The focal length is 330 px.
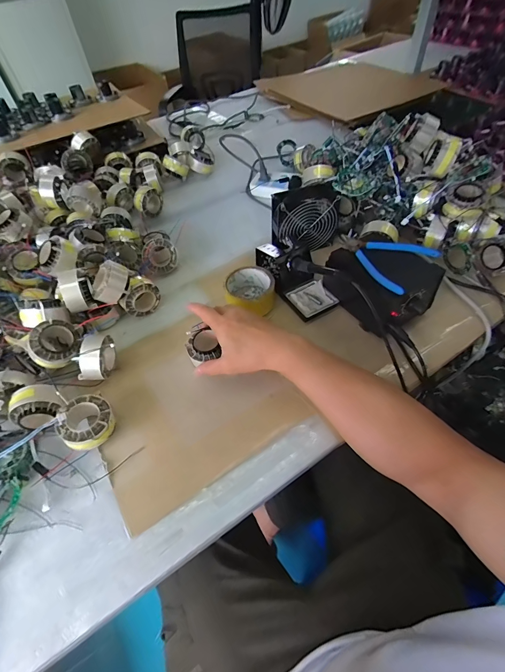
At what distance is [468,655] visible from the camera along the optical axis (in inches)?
10.45

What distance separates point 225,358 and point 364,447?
207mm

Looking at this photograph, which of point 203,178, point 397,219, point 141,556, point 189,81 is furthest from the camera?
point 189,81

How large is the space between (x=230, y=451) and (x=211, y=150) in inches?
32.15

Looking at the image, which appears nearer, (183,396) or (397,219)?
(183,396)

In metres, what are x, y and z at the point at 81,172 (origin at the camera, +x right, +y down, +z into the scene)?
(-0.425, -0.406, 0.814)

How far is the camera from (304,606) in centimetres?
43.0

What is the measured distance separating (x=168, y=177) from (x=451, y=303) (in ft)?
2.49

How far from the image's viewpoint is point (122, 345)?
0.55 m

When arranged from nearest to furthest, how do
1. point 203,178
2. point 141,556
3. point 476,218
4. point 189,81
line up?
point 141,556, point 476,218, point 203,178, point 189,81

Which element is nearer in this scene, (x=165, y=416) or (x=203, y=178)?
(x=165, y=416)

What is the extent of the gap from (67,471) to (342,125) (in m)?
1.13

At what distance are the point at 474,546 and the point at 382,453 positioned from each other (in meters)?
0.11

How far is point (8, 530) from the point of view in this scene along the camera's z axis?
0.39 meters

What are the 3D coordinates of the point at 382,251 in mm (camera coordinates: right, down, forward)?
(207, -135, 520)

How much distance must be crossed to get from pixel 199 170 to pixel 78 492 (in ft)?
2.66

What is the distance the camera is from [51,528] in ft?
1.26

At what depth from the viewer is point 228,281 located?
58.6 centimetres

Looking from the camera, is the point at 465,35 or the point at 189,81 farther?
the point at 189,81

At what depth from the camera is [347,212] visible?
652 millimetres

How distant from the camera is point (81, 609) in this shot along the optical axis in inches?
13.42

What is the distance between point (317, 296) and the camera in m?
0.56

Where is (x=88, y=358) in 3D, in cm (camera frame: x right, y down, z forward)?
(-23.2, 3.1, 46.3)
